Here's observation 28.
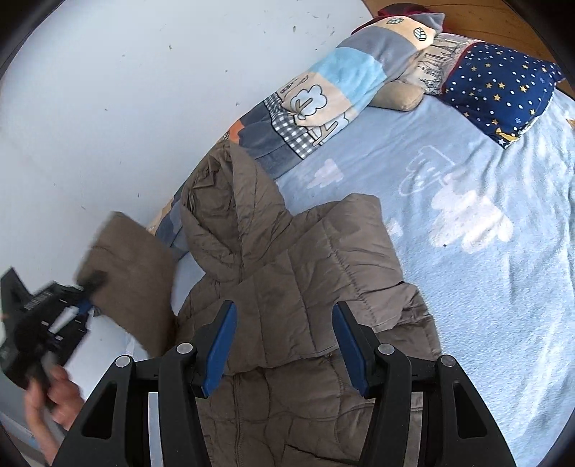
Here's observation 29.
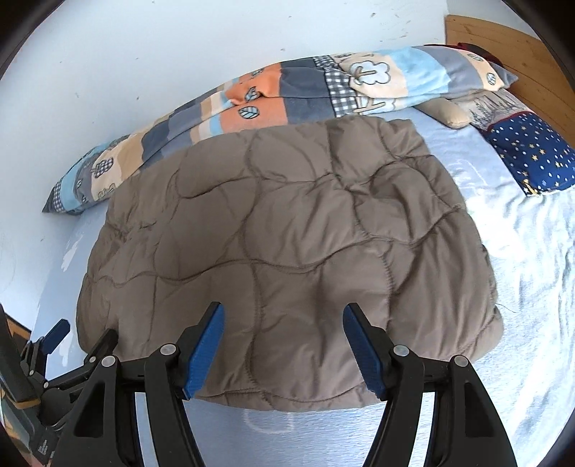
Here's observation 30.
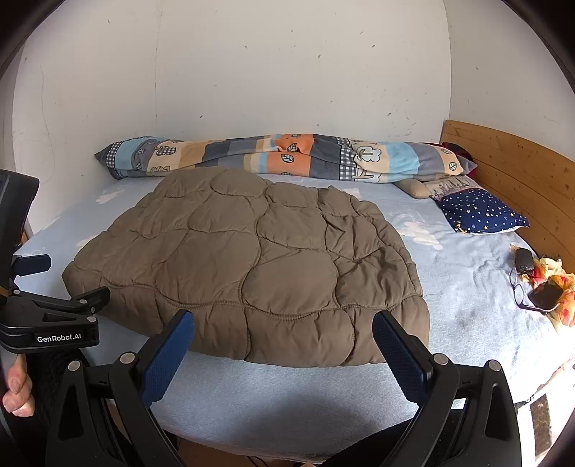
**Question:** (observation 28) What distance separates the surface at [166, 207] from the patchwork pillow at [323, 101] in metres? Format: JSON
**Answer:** {"value_m": 0.881}

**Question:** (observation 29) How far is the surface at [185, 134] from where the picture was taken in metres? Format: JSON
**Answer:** {"value_m": 0.507}

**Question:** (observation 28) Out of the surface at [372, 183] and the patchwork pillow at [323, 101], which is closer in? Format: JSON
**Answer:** {"value": "surface at [372, 183]"}

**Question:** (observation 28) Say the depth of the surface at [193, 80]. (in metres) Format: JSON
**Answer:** {"value_m": 0.665}

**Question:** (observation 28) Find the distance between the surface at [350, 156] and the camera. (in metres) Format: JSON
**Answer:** {"value_m": 0.435}

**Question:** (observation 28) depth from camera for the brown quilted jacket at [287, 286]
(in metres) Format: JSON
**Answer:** {"value_m": 0.292}

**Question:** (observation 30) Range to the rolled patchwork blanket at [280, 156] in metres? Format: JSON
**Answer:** {"value_m": 0.805}

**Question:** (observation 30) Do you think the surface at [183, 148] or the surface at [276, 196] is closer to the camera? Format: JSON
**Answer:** {"value": "surface at [276, 196]"}

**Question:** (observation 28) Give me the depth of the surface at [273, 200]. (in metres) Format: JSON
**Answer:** {"value_m": 0.401}

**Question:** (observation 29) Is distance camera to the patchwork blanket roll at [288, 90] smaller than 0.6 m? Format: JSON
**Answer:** {"value": true}

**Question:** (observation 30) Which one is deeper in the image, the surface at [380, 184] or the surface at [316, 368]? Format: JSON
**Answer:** {"value": "surface at [380, 184]"}

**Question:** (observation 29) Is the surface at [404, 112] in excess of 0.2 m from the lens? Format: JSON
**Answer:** {"value": true}

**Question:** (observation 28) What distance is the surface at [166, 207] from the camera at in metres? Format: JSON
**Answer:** {"value_m": 0.972}

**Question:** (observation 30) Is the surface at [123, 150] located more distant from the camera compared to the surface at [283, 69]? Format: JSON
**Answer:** {"value": false}

